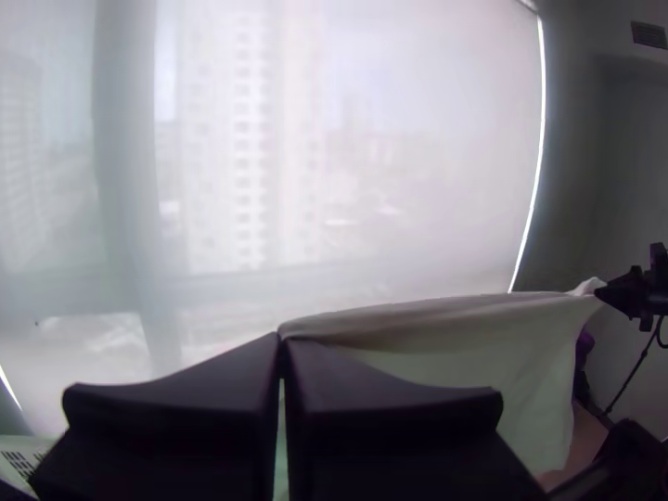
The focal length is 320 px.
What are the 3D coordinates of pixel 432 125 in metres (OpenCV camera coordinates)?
(0.185, -0.222, 0.530)

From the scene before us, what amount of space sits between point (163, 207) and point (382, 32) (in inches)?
17.58

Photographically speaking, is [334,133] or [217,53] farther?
[334,133]

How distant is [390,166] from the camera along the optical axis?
0.526m

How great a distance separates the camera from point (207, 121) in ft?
1.291

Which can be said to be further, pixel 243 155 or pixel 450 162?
pixel 450 162

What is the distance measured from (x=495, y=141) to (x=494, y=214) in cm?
16.5

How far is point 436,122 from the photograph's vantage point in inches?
20.93

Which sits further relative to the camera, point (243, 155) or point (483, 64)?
point (483, 64)

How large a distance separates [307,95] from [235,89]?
0.106 metres

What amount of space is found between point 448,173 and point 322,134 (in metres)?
0.266

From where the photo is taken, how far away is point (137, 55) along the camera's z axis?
1.039 ft

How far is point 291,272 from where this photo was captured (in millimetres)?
527

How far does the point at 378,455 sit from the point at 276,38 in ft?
1.602

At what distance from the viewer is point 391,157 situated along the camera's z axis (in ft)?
1.709

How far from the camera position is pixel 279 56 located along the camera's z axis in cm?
39.6

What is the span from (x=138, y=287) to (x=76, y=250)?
0.120m

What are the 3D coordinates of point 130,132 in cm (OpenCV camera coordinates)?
(-27.3, -16.8, 35.4)

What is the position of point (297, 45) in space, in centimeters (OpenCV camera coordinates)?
(-4.2, -30.1, 39.9)

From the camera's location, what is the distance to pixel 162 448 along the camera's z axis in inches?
1.36

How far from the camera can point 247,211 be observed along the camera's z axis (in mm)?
462
